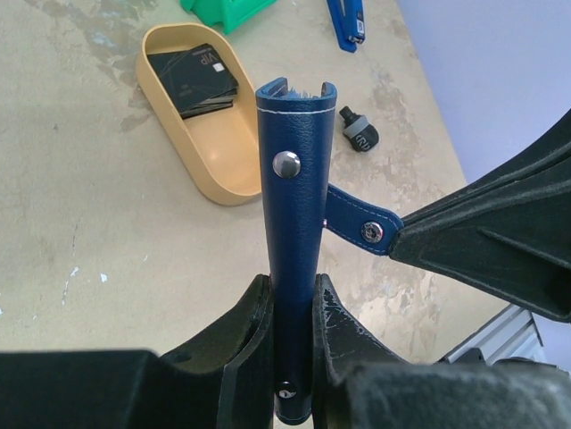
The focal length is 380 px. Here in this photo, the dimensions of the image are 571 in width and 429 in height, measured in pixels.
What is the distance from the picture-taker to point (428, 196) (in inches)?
24.30

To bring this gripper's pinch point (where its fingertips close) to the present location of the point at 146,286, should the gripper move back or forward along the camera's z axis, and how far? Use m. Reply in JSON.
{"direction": "forward", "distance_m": 0.202}

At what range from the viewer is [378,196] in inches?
21.66

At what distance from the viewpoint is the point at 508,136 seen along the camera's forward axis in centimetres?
63.9

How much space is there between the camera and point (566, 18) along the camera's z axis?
54.5 cm

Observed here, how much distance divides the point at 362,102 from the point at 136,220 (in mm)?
389

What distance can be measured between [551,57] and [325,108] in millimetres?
668

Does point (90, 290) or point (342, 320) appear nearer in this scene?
point (342, 320)

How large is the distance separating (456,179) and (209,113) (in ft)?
1.548

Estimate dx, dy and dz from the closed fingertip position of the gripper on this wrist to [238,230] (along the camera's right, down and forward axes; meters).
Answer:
(-0.054, -0.010, 0.266)

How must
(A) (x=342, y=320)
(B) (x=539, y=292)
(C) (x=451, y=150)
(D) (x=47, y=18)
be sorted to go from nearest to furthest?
(A) (x=342, y=320) < (B) (x=539, y=292) < (D) (x=47, y=18) < (C) (x=451, y=150)

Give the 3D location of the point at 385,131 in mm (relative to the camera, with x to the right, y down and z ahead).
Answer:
(161, -132, 604)

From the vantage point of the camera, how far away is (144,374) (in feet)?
0.115

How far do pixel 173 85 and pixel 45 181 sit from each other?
0.144 m

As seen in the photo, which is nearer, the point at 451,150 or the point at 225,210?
the point at 225,210

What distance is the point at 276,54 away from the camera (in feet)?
1.710

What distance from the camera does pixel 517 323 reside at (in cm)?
64.5

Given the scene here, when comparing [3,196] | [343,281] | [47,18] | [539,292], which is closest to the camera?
[539,292]

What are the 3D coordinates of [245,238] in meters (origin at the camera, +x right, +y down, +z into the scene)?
(-0.042, 0.025, 0.416)

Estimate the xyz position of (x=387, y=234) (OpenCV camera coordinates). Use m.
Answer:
(0.041, 0.008, 0.151)

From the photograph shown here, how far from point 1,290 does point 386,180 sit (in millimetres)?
467

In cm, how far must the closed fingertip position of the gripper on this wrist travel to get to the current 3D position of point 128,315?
24.0

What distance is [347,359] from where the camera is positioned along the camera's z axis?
70 millimetres

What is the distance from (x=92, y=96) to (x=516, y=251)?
375 millimetres

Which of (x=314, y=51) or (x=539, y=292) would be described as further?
(x=314, y=51)

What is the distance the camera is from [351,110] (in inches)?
22.57

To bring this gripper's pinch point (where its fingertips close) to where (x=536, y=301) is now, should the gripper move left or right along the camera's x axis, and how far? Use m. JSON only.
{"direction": "right", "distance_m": 0.101}
